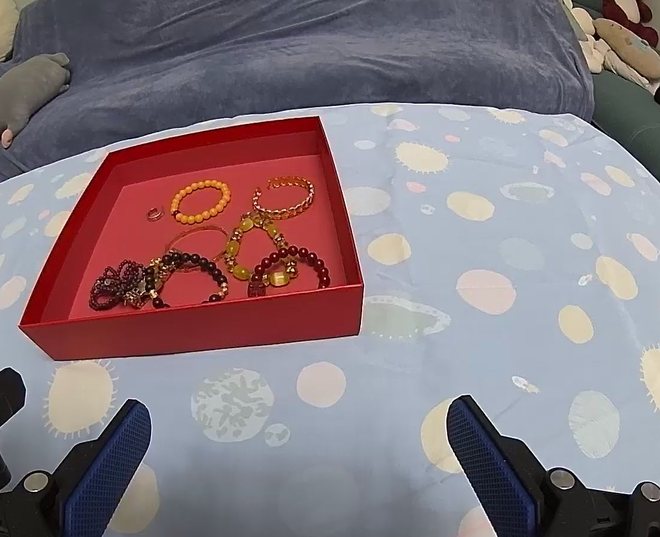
<question>Measured from the camera, is the spot at pixel <165, 269> farther than the spot at pixel <282, 152>?</question>
<answer>nope</answer>
<question>what is the distance from camera to the spot at pixel <287, 272> minus the distance to the spot at pixel <104, 444>
Roughly is fine.</question>
<answer>20 cm</answer>
<question>The spot at pixel <481, 324> is how far from the camera? Roughly is fine.</question>
<answer>24 cm</answer>
<question>Estimate depth: the spot at pixel <503, 410>. Roughly is fine.</question>
<answer>20 cm</answer>
<question>Is the spot at pixel <235, 513> less than 10 cm away from where the picture was taken?</question>
<answer>nope</answer>
